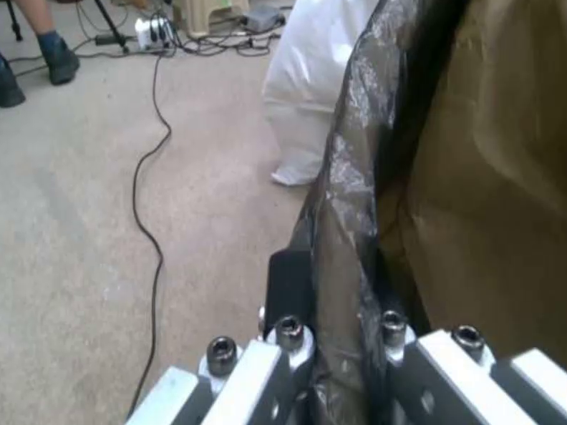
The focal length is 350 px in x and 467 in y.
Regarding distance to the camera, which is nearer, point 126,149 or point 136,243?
point 136,243

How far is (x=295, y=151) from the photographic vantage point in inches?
37.31

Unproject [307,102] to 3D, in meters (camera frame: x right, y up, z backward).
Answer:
(0.057, 0.192, -0.832)

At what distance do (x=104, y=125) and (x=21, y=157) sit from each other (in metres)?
0.252

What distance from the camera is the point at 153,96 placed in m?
1.400

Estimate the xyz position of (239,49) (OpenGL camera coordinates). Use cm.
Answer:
(-21.6, 60.7, -177.7)

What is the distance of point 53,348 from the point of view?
2.133ft

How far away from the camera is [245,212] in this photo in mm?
911

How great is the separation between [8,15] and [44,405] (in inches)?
89.73

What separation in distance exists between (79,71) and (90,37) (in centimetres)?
40.2

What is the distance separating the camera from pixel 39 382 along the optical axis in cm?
60.5

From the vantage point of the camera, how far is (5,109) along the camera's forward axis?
131.8cm

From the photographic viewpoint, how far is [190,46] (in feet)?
5.850

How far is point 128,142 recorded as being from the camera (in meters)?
1.157

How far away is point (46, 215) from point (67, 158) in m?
0.228

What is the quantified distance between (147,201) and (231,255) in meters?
0.298

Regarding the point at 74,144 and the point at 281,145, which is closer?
the point at 281,145

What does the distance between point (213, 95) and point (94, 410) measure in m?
1.015

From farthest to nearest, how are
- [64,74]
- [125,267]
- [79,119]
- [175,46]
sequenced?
[175,46]
[64,74]
[79,119]
[125,267]

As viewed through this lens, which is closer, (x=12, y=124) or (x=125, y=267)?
(x=125, y=267)

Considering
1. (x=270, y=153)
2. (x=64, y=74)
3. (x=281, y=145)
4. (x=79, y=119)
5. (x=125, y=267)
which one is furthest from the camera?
(x=64, y=74)

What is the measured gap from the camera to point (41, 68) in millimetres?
1596

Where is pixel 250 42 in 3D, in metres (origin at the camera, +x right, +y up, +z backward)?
(-0.169, 0.658, -1.851)
